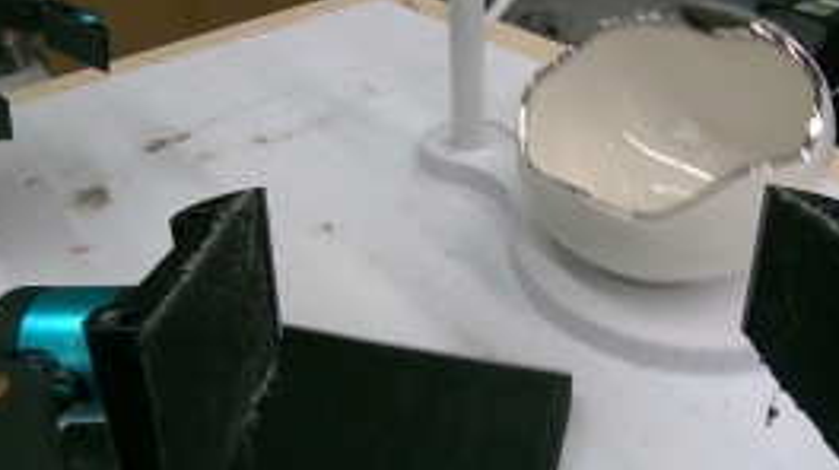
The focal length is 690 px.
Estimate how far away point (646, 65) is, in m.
0.34
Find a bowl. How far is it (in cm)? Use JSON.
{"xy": [672, 154], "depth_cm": 34.9}
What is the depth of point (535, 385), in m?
0.27
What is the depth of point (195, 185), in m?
0.43
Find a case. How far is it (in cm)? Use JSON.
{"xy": [405, 462], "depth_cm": 24.6}
